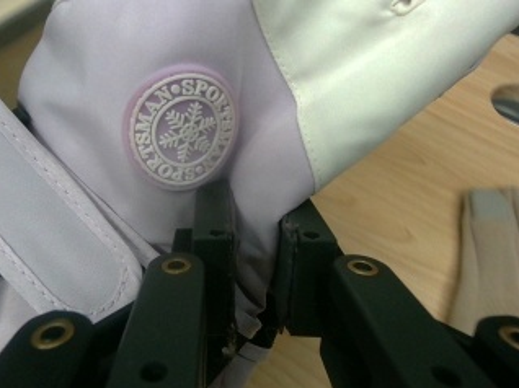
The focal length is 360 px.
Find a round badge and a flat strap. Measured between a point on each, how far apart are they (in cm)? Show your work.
Round badge: at (181, 127), depth ~ 8.4 cm
Flat strap: at (22, 191), depth ~ 8.2 cm
Difference in the image plane ~ 4.0 cm
Depth difference = 8.4 - 8.2 = 0.2 cm
Total distance = sqrt(difference in the image plane**2 + depth difference**2) = sqrt(4.0**2 + 0.2**2) = 4.0 cm
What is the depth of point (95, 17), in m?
0.078
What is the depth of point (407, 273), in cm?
22.2
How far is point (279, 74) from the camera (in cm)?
8.3
